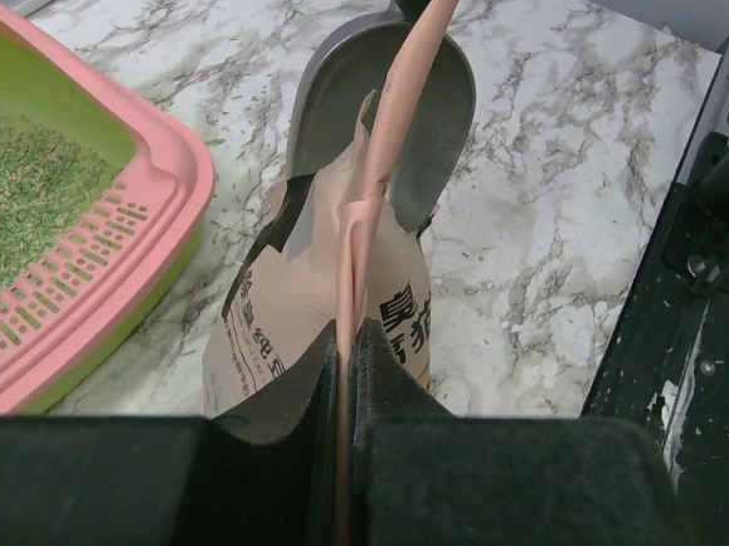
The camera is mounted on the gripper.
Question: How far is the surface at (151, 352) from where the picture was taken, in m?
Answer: It's about 0.390 meters away.

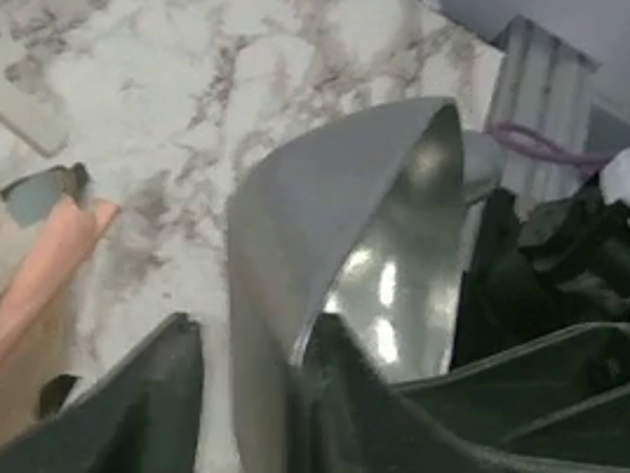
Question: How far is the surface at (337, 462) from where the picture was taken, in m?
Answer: It's about 0.089 meters away.

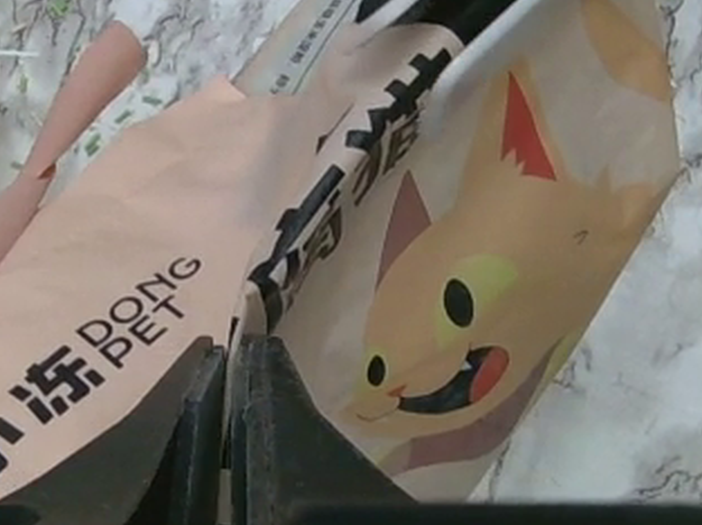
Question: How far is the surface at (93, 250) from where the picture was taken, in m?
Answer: It's about 0.189 meters away.

